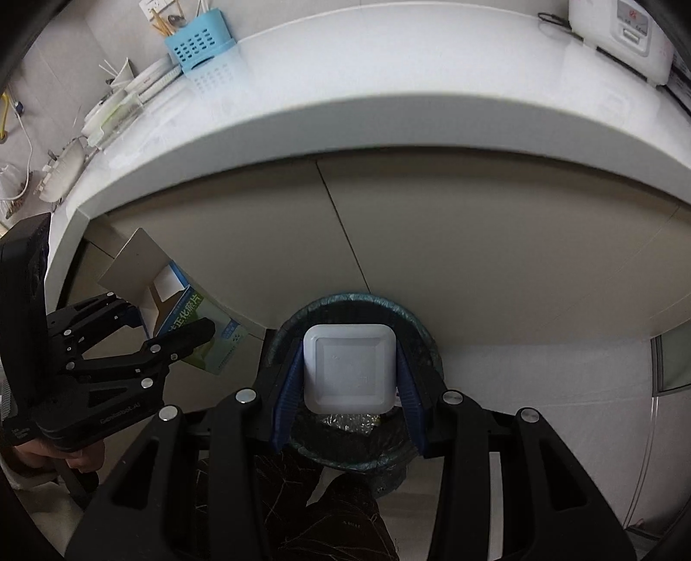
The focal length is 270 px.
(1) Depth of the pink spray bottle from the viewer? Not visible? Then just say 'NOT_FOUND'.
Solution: NOT_FOUND
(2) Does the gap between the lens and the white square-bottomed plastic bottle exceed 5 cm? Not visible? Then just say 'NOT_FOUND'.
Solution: yes
